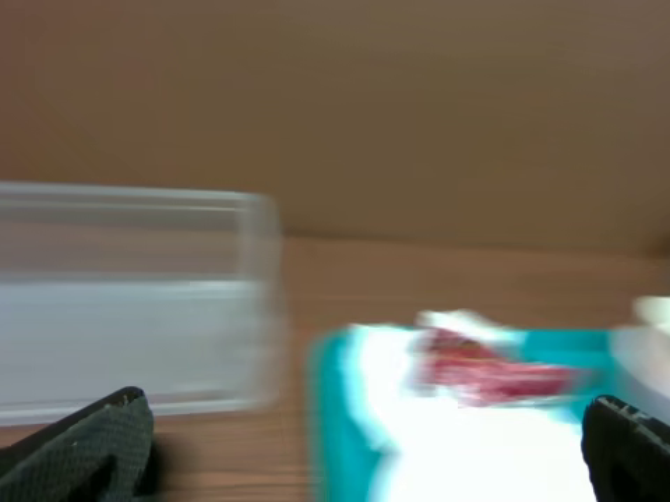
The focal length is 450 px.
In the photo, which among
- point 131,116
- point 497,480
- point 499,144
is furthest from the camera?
point 499,144

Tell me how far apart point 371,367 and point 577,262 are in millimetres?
420

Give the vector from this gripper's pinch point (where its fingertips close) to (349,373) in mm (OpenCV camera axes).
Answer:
(6, 64, 271)

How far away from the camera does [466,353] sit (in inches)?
13.61

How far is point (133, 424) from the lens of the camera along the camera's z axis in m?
0.092

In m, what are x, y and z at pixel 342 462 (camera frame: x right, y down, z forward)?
(0.005, 0.140, 0.300)

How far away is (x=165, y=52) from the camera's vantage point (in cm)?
51.5

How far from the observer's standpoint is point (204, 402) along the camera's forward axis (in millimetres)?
333

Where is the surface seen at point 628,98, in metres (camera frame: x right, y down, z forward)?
(0.392, -0.204, 0.572)

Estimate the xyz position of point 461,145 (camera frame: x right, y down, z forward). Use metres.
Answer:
(0.166, -0.138, 0.585)

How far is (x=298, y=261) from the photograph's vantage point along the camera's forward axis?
0.557 metres

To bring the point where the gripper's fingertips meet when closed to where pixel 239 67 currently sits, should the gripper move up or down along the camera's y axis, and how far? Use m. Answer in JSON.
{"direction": "up", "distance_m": 0.243}

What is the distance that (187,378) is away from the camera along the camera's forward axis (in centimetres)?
33.2

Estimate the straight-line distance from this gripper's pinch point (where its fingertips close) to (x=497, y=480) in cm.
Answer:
24.2

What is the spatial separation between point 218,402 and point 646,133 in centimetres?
64.3

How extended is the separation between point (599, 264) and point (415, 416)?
18.02 inches

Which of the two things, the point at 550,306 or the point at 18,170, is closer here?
the point at 550,306

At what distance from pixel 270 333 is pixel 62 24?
0.397 meters

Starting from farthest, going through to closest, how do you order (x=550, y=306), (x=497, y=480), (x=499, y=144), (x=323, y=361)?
(x=499, y=144)
(x=550, y=306)
(x=323, y=361)
(x=497, y=480)

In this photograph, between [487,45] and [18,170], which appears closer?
[487,45]

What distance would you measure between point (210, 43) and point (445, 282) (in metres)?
0.383

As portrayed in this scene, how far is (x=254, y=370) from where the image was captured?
37.4 cm

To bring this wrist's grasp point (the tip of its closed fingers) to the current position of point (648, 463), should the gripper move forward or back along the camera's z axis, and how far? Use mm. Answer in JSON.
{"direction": "back", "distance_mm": 24}

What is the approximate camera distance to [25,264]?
459 mm

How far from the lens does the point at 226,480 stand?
286 millimetres

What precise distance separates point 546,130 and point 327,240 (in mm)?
329
